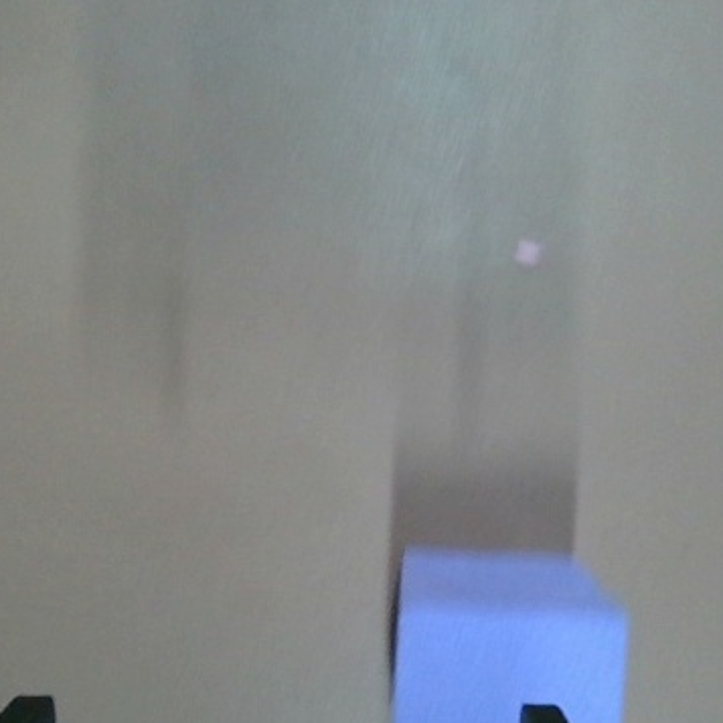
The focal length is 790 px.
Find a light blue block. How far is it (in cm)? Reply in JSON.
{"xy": [501, 630], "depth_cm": 20.6}
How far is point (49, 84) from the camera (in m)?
0.264
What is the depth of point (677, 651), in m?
0.265
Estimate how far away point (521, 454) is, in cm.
26.3
